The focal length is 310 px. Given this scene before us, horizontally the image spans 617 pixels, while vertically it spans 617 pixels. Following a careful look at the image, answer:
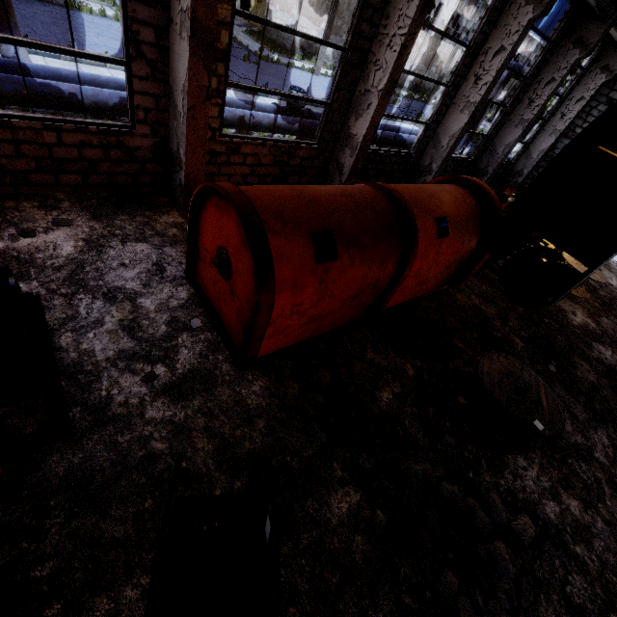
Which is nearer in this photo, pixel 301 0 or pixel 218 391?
pixel 218 391

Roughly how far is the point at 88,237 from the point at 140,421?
3509 mm

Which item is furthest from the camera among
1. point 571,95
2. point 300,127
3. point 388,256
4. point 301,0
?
point 301,0

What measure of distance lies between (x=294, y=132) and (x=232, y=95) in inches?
239

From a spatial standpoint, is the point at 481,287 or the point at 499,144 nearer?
the point at 481,287

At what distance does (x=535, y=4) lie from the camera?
316 inches

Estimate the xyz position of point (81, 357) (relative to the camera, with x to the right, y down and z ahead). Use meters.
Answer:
(-2.93, 0.63, 3.98)

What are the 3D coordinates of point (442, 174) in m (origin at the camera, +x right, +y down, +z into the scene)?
(5.64, -5.64, 13.02)

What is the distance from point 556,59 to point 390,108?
17145mm

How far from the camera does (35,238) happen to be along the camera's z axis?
16.3ft

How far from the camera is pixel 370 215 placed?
4754 mm

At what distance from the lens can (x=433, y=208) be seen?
19.0ft

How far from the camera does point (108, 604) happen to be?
2.62 m

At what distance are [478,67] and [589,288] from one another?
8.63 m

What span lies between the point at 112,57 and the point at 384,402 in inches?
277

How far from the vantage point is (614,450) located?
5996 mm

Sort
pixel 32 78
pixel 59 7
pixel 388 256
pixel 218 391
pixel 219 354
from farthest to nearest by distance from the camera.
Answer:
pixel 59 7 > pixel 32 78 > pixel 388 256 > pixel 219 354 > pixel 218 391

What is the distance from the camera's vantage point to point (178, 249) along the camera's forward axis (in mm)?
5895

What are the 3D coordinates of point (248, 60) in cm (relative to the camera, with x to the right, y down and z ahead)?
(-414, -1706, 2120)

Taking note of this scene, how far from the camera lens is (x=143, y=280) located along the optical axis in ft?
16.7

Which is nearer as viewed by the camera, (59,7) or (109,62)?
(109,62)

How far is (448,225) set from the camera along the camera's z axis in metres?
6.03

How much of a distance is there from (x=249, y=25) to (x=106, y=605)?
4249 centimetres
